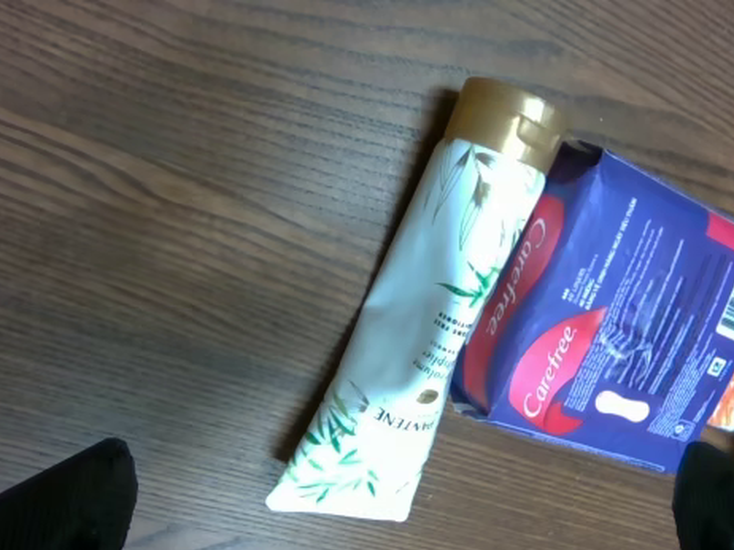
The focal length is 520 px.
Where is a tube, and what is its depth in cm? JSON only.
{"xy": [355, 468], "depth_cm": 23.1}
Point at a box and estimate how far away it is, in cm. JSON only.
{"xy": [602, 355], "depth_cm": 21.7}
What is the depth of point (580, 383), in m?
0.218
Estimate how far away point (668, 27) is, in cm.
25.5
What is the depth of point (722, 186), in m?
0.282
